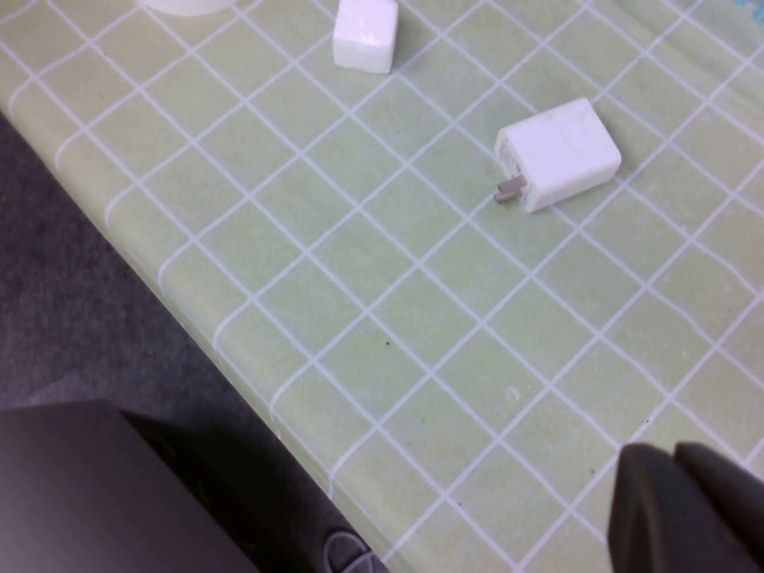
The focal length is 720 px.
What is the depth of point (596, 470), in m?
0.36
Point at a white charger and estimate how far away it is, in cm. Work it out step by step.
Pixel: (555, 154)
Edge pixels: (534, 116), (565, 197)
Apparent size = √((565 - 534)² + (197 - 116)²) = 87 px
True size ≈ 4.8 cm
Distance = focal length · true size / apparent size = 720 · 4.8 / 87 = 39.7 cm
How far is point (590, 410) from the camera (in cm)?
37.0
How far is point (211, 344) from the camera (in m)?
0.39
